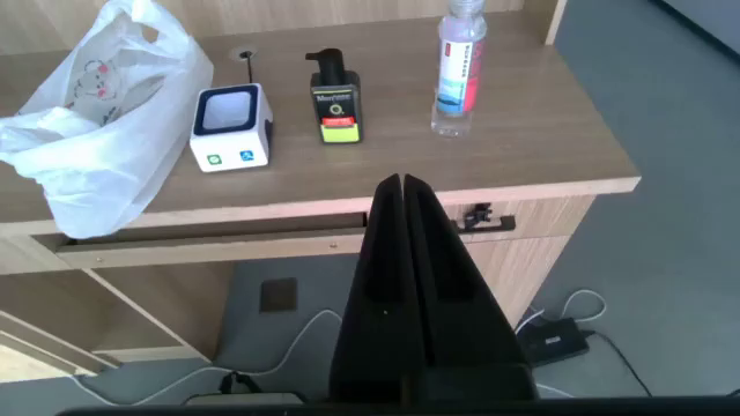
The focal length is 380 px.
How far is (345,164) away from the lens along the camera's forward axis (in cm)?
54.0

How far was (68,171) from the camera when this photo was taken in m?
0.44

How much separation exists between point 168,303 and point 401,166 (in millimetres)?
714

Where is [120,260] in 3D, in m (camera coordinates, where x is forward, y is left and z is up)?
(0.644, 0.429, -0.093)

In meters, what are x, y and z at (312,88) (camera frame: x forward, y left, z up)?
(0.494, 0.075, 0.155)

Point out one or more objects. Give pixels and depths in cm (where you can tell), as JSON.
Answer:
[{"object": "clear water bottle", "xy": [459, 67]}, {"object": "white barcode scanner", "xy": [231, 127], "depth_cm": 50.9}, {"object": "bag", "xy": [100, 110], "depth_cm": 58.0}, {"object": "dark pump bottle", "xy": [335, 98], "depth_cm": 50.3}]

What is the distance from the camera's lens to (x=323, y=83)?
1.616 ft

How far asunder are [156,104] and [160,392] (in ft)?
2.89

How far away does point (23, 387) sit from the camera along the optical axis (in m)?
1.06

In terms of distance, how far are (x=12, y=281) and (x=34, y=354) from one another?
31.7 cm

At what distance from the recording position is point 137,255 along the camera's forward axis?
0.63 m

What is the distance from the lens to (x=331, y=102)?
508mm

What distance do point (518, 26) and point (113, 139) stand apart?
720 mm

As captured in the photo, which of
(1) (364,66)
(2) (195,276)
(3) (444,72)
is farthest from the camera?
(2) (195,276)

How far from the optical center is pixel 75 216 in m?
0.47

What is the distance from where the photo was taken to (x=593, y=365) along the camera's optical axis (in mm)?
1089

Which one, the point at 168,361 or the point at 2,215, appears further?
the point at 168,361

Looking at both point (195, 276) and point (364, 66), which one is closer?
point (364, 66)
